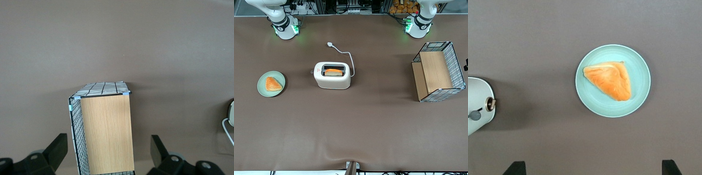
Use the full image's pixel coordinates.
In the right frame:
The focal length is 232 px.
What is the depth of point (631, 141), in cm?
67.1
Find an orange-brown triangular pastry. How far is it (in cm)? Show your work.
Location: (609, 80)
Opposite edges: (592, 83), (630, 80)
Size in the image = √((630 − 592)² + (83 − 80)²) = 38 px
Real size ≈ 9.8 cm
Depth = focal length × real size ÷ size in the image = 232 × 9.8 ÷ 38 = 59.8 cm
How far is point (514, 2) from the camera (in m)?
0.591
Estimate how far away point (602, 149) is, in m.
0.677
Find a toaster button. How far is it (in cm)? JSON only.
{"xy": [475, 114], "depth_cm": 51.8}
